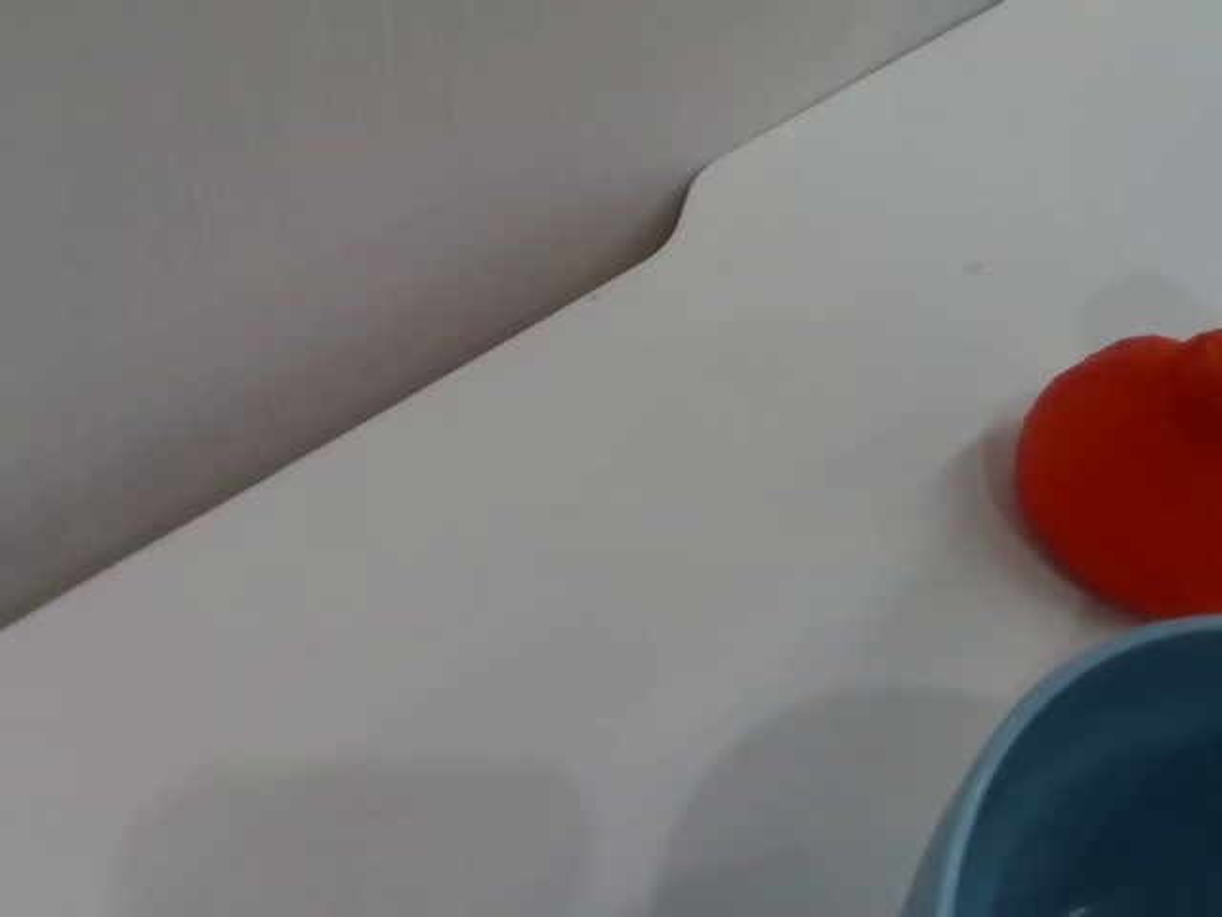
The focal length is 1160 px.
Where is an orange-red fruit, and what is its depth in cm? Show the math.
Position in the image: (1117, 472)
Opposite edges: (1118, 342), (1118, 604)
Apparent size = 604 - 342 = 262 px
True size ≈ 7.5 cm
Distance from the camera = focal length · true size / apparent size = 1160 · 7.5 / 262 = 33.2 cm
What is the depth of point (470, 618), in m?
0.319
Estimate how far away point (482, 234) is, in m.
0.382
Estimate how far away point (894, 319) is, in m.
0.406
